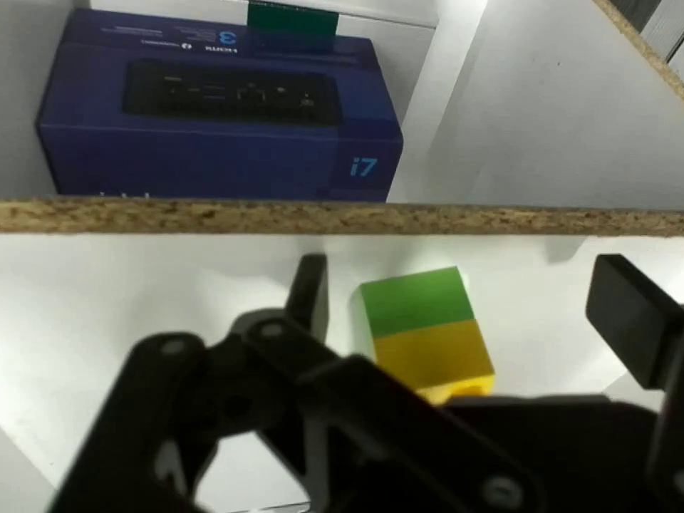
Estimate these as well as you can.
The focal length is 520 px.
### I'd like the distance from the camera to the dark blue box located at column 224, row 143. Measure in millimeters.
262 mm.

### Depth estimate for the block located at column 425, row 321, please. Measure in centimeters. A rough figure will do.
I'd estimate 16 cm.

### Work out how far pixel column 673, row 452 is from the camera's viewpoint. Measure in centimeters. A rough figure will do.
Depth: 7 cm.

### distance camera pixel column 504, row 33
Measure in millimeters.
That's 364 mm.

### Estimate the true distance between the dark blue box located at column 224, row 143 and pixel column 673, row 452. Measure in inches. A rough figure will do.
Roughly 9 in in a straight line.

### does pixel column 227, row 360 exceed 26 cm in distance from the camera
no

